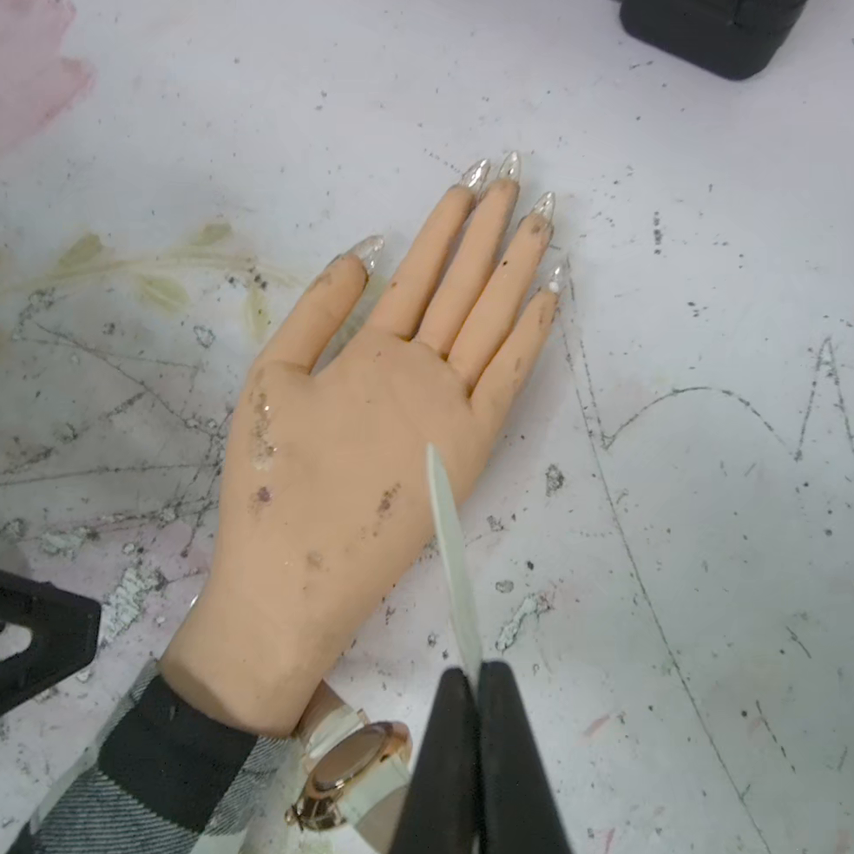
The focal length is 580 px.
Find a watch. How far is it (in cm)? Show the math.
Pixel: (357, 752)
Endpoints: (331, 829), (366, 717)
Size in the image = √((366 − 331)² + (829 − 717)²) = 117 px
Actual size ≈ 3.6 cm
Depth = focal length × actual size ÷ size in the image = 580 × 3.6 ÷ 117 = 17.8 cm
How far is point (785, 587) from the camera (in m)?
0.21
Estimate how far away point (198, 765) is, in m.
0.16
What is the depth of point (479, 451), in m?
0.20
